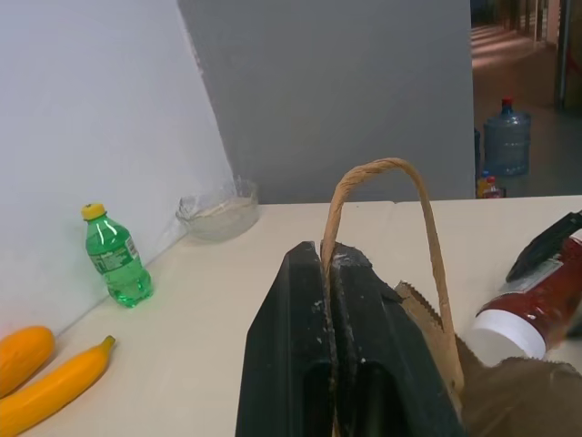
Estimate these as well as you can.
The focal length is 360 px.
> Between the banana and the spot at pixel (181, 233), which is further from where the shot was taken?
the spot at pixel (181, 233)
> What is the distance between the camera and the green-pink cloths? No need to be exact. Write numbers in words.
green-pink cloths not visible
